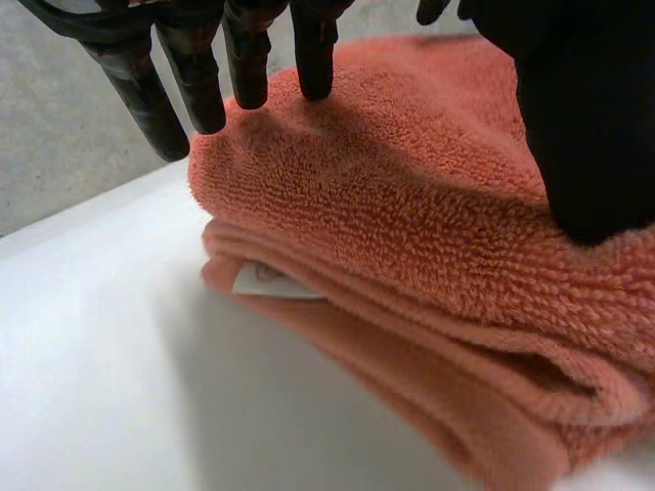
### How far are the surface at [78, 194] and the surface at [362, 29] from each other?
Around 52.9 centimetres

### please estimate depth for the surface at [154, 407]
Around 21.5 centimetres

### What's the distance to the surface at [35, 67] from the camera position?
Around 47.9 centimetres

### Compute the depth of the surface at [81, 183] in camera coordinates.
Around 53.5 centimetres

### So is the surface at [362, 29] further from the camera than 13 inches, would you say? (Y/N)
Y

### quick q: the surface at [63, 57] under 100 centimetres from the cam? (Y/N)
Y

